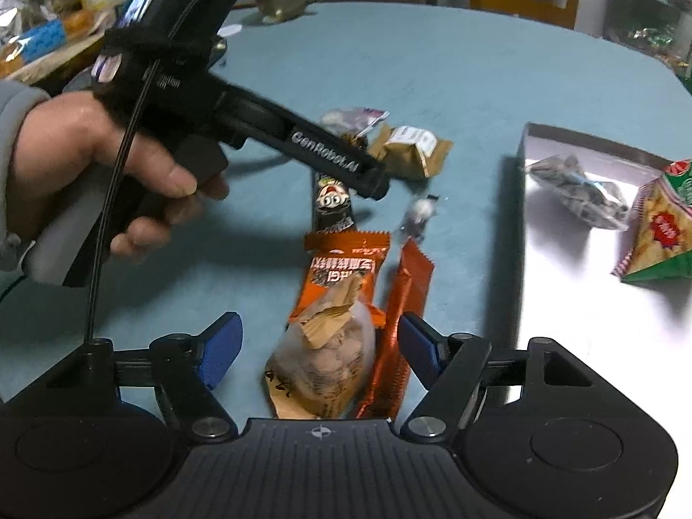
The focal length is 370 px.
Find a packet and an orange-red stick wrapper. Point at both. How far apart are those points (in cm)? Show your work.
Packet: pixel (412, 152), depth ≈ 27.4 cm
Orange-red stick wrapper: pixel (385, 392), depth ≈ 16.9 cm
Offset across the image ≈ 14.6 cm
Depth offset = 27.4 − 16.9 = 10.5 cm
Straight-line distance = √(offset across the image² + depth offset²) = √(14.6² + 10.5²) = 18.0 cm
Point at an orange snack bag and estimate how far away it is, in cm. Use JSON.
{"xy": [338, 254], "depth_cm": 23.8}
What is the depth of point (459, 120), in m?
0.34
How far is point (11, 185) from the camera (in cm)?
12.6
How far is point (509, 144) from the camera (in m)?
0.31
